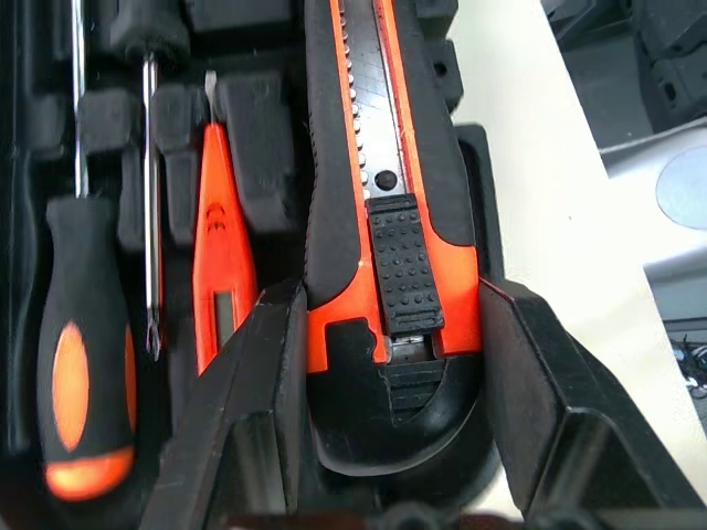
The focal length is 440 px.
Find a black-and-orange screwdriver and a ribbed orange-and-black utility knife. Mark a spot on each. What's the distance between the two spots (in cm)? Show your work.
Black-and-orange screwdriver: pixel (83, 353), depth ≈ 11.0 cm
Ribbed orange-and-black utility knife: pixel (381, 221), depth ≈ 10.0 cm
Gap in the image plane ≈ 8.2 cm
Depth gap = 11.0 - 10.0 = 1.0 cm
Distance = sqrt(gap in the image plane^2 + depth gap^2) = sqrt(8.2^2 + 1.0^2) = 8.3 cm
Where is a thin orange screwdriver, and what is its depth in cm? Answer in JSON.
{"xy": [222, 260], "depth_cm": 11.3}
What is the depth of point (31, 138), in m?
0.127
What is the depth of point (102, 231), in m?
0.121
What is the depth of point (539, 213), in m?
0.139
